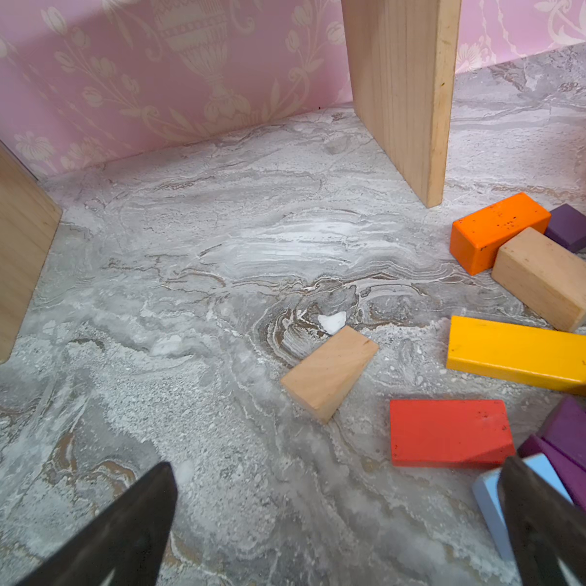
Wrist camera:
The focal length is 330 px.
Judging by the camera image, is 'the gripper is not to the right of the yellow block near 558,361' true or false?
true
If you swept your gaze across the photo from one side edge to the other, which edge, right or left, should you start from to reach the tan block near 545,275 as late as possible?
left
